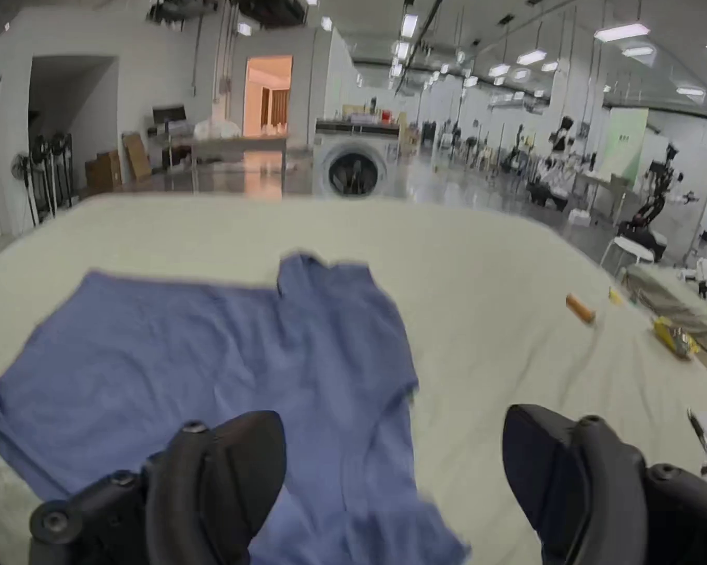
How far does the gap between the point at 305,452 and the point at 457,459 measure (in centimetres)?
14.3

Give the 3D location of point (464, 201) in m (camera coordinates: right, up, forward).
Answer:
(1.489, 1.109, 3.728)

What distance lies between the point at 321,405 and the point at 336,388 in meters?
0.028

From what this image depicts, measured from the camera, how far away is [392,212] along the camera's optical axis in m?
0.899

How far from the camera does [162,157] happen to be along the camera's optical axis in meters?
4.998

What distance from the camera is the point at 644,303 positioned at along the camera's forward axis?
91.0 cm

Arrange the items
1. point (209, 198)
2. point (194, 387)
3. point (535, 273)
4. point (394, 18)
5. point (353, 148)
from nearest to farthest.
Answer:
1. point (194, 387)
2. point (535, 273)
3. point (209, 198)
4. point (353, 148)
5. point (394, 18)

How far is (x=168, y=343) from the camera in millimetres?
356

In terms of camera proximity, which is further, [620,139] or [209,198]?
[620,139]

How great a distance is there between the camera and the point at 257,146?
6.273 ft

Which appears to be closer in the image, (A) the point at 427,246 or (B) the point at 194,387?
(B) the point at 194,387

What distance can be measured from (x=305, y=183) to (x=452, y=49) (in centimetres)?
629.7

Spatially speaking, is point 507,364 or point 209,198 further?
point 209,198

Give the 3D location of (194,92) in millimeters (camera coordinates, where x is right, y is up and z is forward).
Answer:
(-3722, 4125, 5161)

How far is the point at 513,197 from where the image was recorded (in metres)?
4.416

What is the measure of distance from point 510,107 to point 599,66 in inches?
104.51

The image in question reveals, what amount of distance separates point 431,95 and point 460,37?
2.222 meters

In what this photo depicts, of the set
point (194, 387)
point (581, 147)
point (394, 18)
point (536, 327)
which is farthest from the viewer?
point (394, 18)

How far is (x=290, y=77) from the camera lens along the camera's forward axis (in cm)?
566.3

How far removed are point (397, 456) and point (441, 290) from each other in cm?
31.9

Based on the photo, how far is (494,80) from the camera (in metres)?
6.021

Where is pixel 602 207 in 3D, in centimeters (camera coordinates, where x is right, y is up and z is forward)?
(474.5, 147.7, 420.8)

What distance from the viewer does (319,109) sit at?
6.000m
